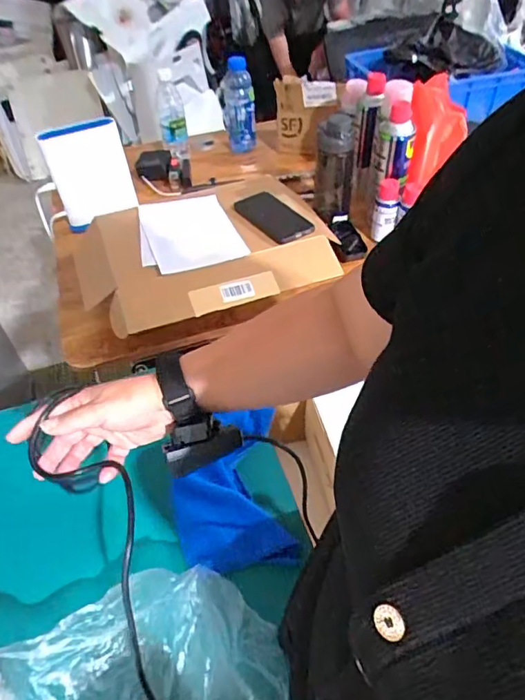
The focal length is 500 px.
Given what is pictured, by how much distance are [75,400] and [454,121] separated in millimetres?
884

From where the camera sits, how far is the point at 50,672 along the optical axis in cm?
44.8

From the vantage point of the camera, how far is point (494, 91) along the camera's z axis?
3.899 feet

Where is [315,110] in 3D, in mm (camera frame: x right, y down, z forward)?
(124, -561, 1161)

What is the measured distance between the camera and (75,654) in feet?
1.50

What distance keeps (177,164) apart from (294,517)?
890 millimetres

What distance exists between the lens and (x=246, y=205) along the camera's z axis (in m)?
0.93

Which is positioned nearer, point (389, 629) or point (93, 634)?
point (389, 629)

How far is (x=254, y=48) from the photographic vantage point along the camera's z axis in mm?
2409

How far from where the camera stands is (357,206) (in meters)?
1.09

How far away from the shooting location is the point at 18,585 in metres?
0.54

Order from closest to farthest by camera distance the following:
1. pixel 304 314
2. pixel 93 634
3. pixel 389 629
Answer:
1. pixel 389 629
2. pixel 304 314
3. pixel 93 634

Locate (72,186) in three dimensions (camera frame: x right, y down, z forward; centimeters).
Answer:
(-38.4, -33.1, 99.9)

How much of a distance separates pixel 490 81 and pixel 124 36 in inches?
45.75

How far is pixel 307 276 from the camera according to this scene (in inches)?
32.46

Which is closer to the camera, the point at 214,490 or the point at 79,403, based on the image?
the point at 79,403

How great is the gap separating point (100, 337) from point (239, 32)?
1.97 m

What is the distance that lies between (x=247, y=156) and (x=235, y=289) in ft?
1.89

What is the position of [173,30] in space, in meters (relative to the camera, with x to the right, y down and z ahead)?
(-0.326, -1.175, 1.818)

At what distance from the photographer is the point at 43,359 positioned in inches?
66.16

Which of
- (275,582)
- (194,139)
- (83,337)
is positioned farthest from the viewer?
(194,139)

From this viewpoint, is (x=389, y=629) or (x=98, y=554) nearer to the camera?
(x=389, y=629)

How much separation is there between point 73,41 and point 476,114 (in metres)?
1.41
